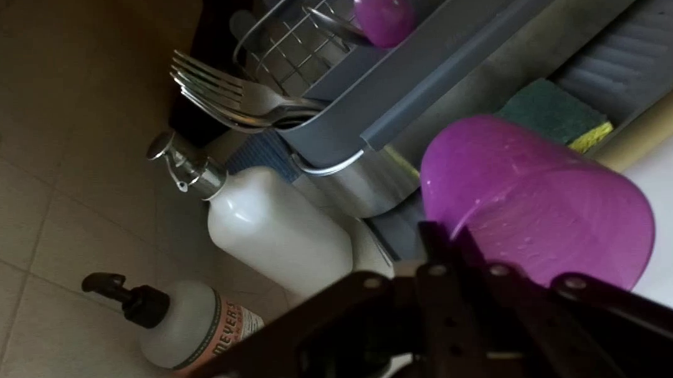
- the green-and-yellow sponge at <551, 109> depth value: 314 mm.
- farther from camera (pixel <600, 248> vs pixel <664, 203>): Pixel <664, 203>.
- viewer distance to pixel <267, 212>: 353 mm.
- pixel <584, 36> depth value: 349 mm.
- the green-and-yellow sponge at <551, 109> / pixel <291, 262> distance: 230 mm.
- pixel <564, 43> camera distance: 345 mm.
